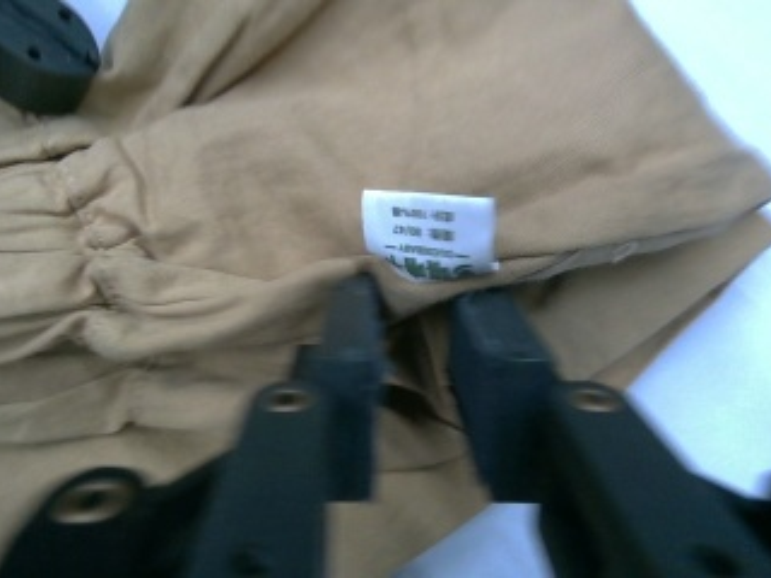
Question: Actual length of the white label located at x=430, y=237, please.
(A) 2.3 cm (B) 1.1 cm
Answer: (A) 2.3 cm

